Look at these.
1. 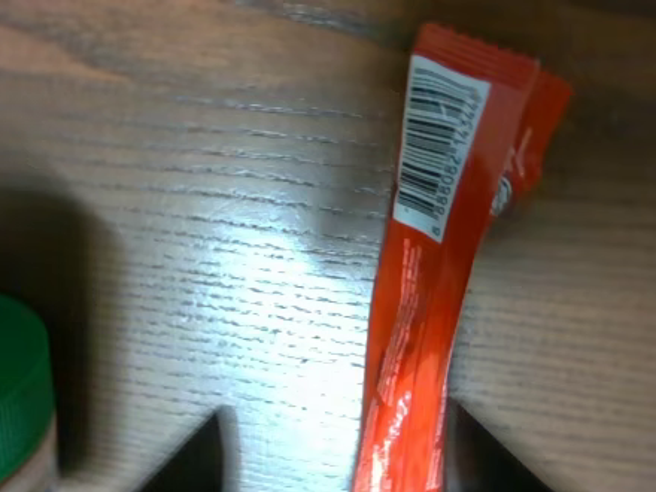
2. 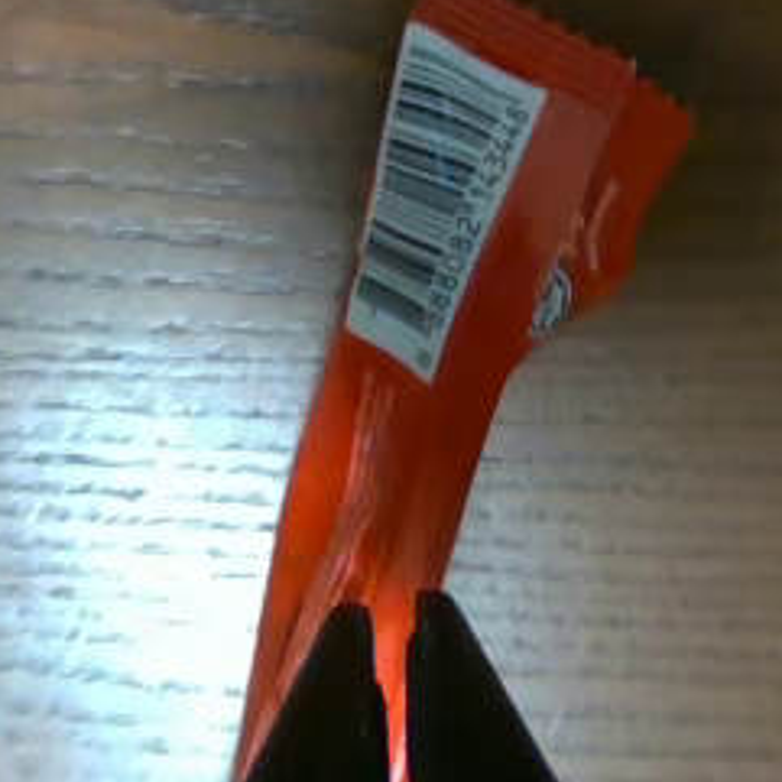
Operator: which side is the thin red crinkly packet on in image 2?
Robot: Right.
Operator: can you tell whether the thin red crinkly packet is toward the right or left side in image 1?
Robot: Right.
